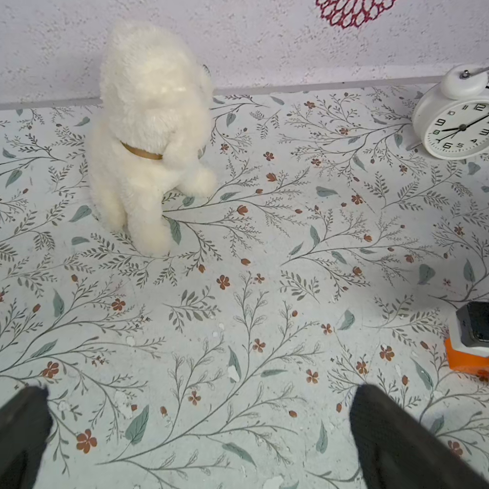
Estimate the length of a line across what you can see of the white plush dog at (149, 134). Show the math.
Actual span ≈ 23.3 cm
Endpoints: (146, 23), (154, 255)
Span in the image = √((154 - 146)² + (255 - 23)²) = 232 px
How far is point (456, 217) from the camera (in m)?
0.470
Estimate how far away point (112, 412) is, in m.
0.325
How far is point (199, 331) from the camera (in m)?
0.368
